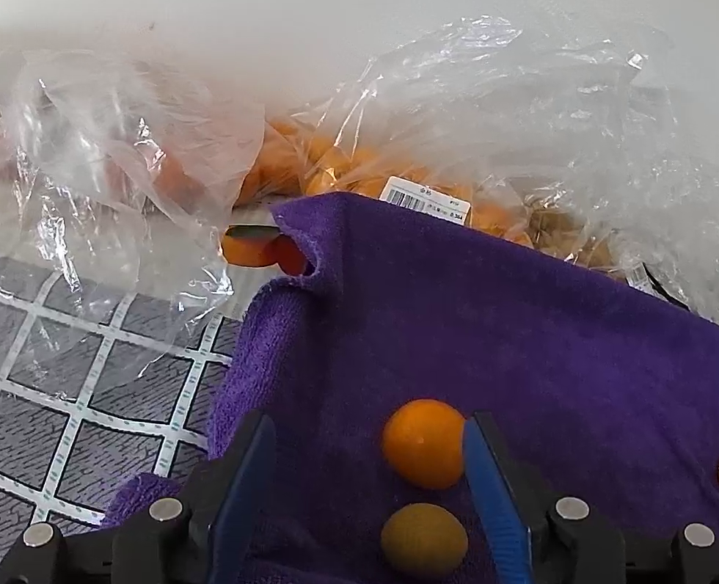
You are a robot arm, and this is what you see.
Find a purple towel. Give the pixel, then the depth in centimeters.
[523, 326], 25.3 centimeters
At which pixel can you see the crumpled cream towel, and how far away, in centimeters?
I don't see the crumpled cream towel anywhere in the frame.
Point to a small orange.
[424, 444]
